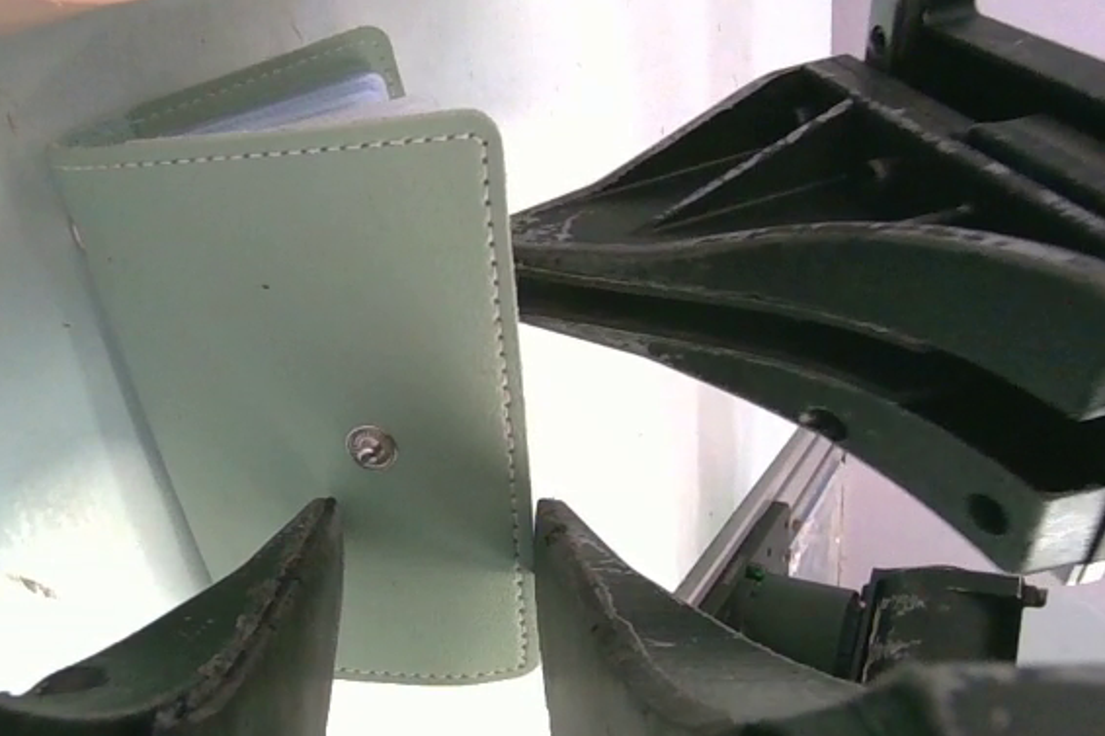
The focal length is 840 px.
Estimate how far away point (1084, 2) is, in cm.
54.4
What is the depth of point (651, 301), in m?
0.17
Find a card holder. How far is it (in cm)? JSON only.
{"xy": [299, 246], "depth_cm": 12.7}
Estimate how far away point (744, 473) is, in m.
0.51
